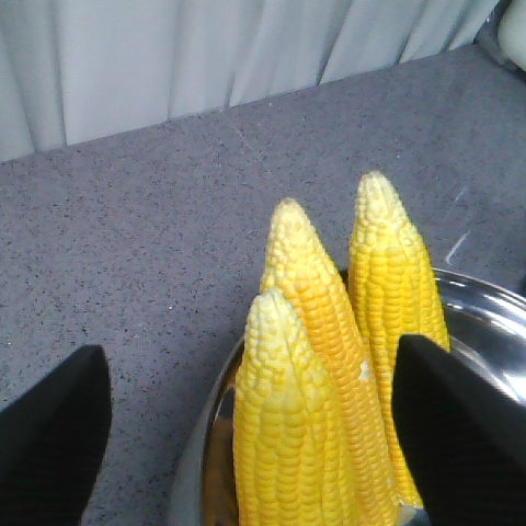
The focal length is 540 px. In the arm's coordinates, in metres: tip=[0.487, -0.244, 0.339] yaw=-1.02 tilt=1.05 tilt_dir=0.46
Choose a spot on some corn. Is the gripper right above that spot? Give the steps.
Corn: at (293, 470)
Spot straight below the gripper: (194, 507)
Gap right in the picture ≈ 0.033 m
Gap up in the picture ≈ 0.007 m
Picture right, in the arm's axes = (cos(yaw), sin(yaw)) = (cos(-1.02), sin(-1.02)) = (0.523, -0.852)
Picture up, in the arm's axes = (-sin(yaw), cos(yaw)) = (0.852, 0.523)
Move = gap right × picture right + gap up × picture up = 0.033 × (0.523, -0.852) + 0.007 × (0.852, 0.523) = (0.023, -0.024) m
Goal = tip + move = (0.487, -0.244) + (0.023, -0.024) = (0.510, -0.268) m
Distance to move = √(0.023² + (-0.024)²) = 0.033 m
Lined up (within 0.02 m)? 0.033 ≥ 0.02, so no
